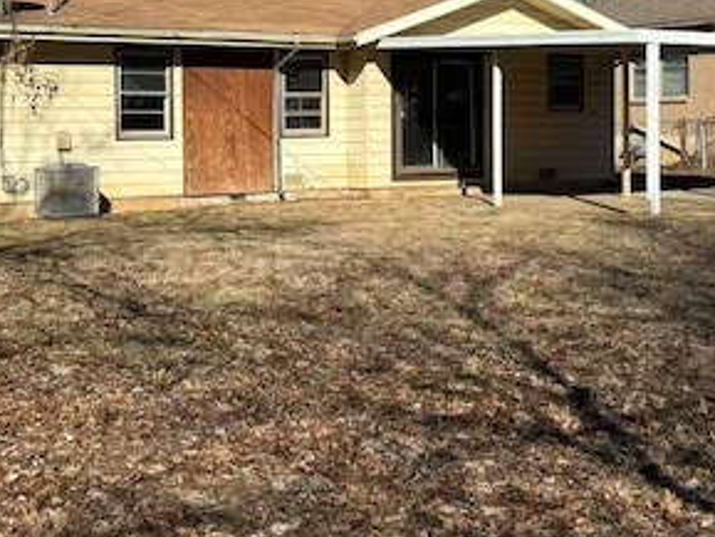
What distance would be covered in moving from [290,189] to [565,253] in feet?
17.4

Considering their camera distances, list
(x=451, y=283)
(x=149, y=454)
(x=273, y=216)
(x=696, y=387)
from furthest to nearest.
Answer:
(x=273, y=216)
(x=451, y=283)
(x=696, y=387)
(x=149, y=454)

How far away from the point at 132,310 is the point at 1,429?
2.68 meters

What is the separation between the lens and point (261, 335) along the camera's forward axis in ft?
24.0

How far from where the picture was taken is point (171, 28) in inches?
531

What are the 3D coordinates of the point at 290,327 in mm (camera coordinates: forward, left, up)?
(7549, 460, -395)

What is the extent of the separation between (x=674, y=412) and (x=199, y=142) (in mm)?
9593

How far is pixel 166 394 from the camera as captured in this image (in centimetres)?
590

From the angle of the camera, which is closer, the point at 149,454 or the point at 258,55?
the point at 149,454

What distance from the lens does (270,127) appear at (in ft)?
48.8

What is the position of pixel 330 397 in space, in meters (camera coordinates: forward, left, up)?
(5.95, 0.15, -0.67)

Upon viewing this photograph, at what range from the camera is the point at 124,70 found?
1375 cm

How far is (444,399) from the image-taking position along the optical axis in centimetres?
597

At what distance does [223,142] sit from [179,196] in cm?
96

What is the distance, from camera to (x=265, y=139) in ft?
48.8

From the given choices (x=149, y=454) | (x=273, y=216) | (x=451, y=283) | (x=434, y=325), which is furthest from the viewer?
(x=273, y=216)

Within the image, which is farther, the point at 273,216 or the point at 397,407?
the point at 273,216

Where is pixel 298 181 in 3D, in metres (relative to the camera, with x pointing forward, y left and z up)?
(15.20, 0.83, 1.20)

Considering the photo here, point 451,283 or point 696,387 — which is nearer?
point 696,387

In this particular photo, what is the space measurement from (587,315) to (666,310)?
2.12ft

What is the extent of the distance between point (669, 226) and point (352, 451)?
8.77 meters

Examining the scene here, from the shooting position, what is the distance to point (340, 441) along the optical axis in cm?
525

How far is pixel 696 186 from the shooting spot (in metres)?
18.7
